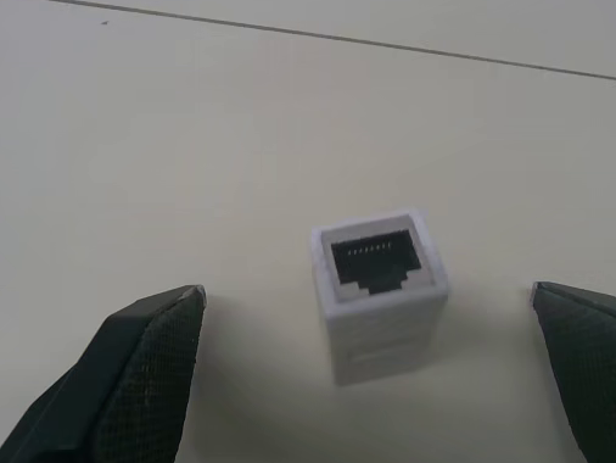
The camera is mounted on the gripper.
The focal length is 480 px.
<question>Under 3.9 centimetres from the camera, the point at (559,305)?</question>
<answer>no</answer>
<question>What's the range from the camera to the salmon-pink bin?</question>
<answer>I can't see the salmon-pink bin here.</answer>
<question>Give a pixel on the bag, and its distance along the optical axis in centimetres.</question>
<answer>I can't tell, because I don't see any bag.</answer>
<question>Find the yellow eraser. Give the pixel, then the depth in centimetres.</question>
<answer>The camera can't see the yellow eraser from here.</answer>
<question>From this vantage point, how far off is the white coupler?</question>
<answer>about 8.7 centimetres</answer>
